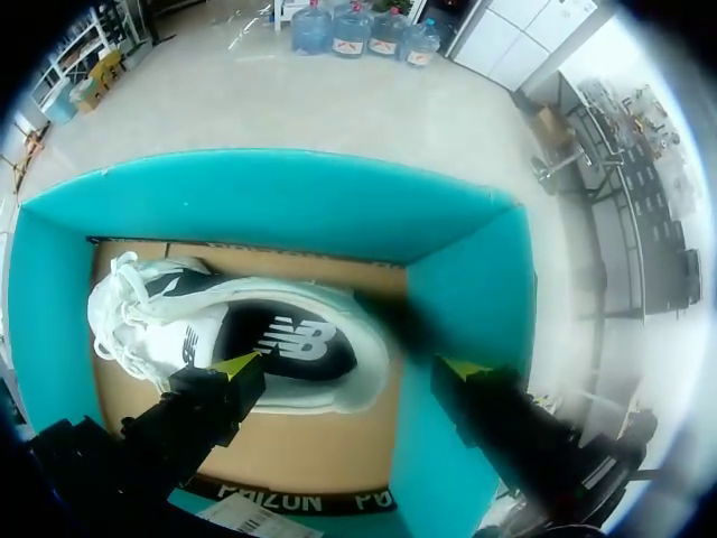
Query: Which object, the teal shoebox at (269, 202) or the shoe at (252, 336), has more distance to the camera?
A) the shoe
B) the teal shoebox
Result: A) the shoe
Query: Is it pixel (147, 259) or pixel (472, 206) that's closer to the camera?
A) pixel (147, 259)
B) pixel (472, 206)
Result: B) pixel (472, 206)
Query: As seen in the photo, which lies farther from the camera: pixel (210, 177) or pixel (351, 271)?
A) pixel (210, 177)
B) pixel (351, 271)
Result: B) pixel (351, 271)
